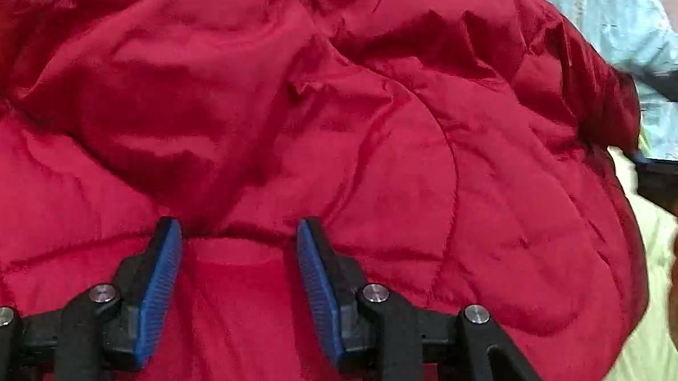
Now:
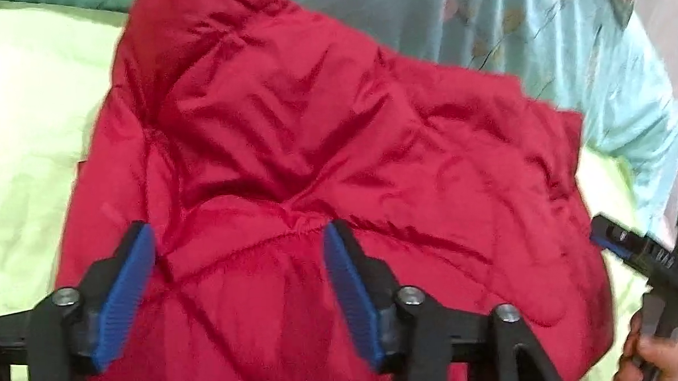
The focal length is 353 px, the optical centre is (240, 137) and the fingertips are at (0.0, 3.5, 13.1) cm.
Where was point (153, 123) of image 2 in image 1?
[9, 101]
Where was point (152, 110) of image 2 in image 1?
[4, 85]
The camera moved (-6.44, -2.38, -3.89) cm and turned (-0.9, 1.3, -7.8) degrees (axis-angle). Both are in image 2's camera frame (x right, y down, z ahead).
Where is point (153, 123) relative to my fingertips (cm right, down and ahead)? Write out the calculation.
In image 1: (9, 101)
Lens distortion: too large to triangulate
Depth by eye ≈ 18.7 cm
Right of the camera = (x - centre x) × depth / focal length = (153 - 240) × 18.7 / 353 = -4.6 cm
Down from the camera = (y - centre y) × depth / focal length = (123 - 137) × 18.7 / 353 = -0.7 cm
Offset = (right, down, depth) - fingertips = (-4.6, -0.7, 18.7) - (0.0, 3.5, 13.1) = (-4.6, -4.2, 5.6) cm
Between the fingers? no
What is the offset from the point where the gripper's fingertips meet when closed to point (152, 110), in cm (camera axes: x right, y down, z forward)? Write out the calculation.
In image 1: (4, 85)
Lens distortion: too large to triangulate
Depth by eye ≈ 18.6 cm
Right of the camera = (x - centre x) × depth / focal length = (152 - 240) × 18.6 / 353 = -4.6 cm
Down from the camera = (y - centre y) × depth / focal length = (110 - 137) × 18.6 / 353 = -1.4 cm
Offset = (right, down, depth) - fingertips = (-4.6, -1.4, 18.6) - (0.0, 3.5, 13.1) = (-4.6, -4.9, 5.5) cm
Between the fingers? no
